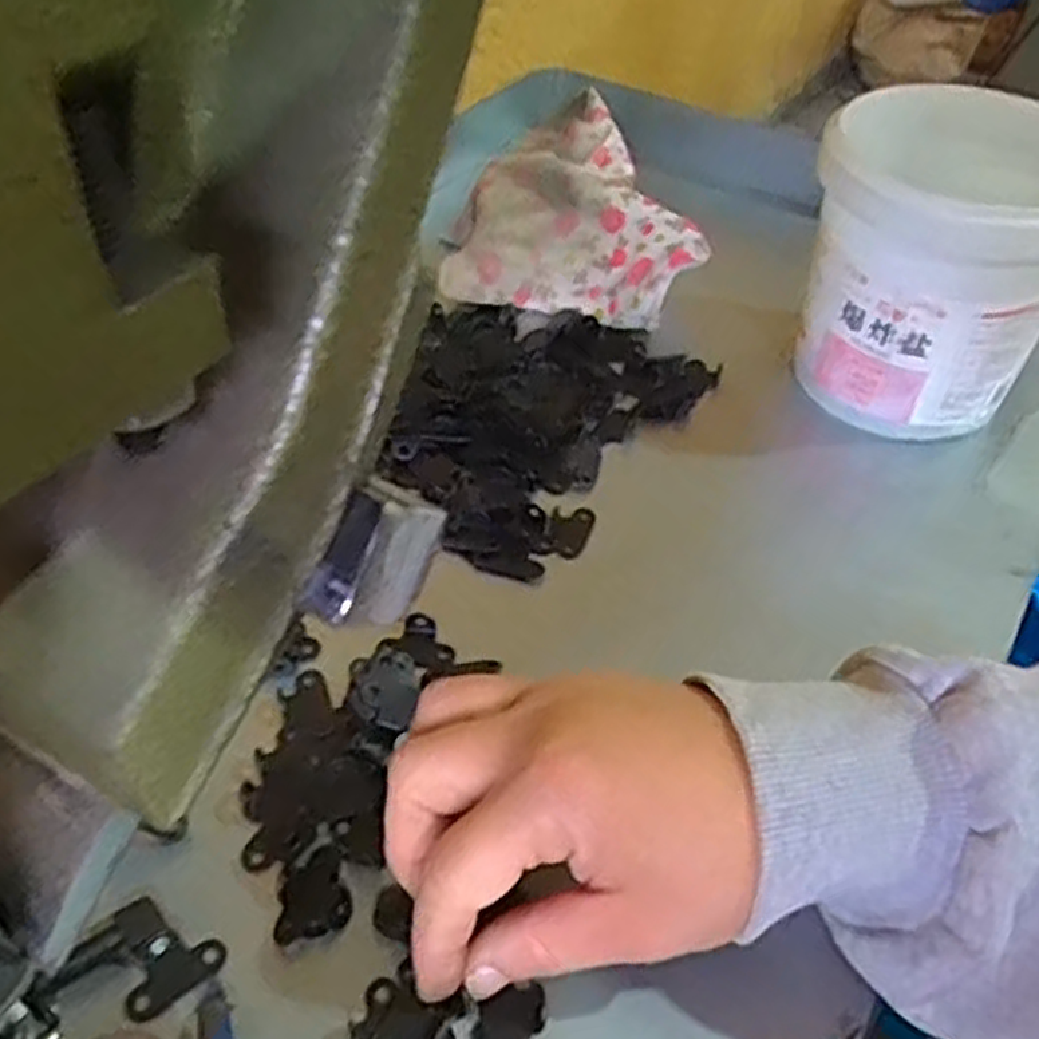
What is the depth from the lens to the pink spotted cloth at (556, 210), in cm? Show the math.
Edge pixels: (440, 298), (631, 157)
Physical size parallel to the image plane: about 13.3 cm
Apparent size = sqrt((631 - 440)^2 + (298 - 157)^2) = 237 px
Focal length: about 1000 px
Distance from the camera = focal length * physical size / apparent size = 1000 * 13.3 / 237 = 56.1 cm
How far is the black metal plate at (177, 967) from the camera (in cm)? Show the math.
Edge pixels: (147, 896), (147, 1022)
Physical size parallel to the image plane: about 3.6 cm
Apparent size = 1022 - 896 = 126 px
Distance from the camera = focal length * physical size / apparent size = 1000 * 3.6 / 126 = 28.6 cm
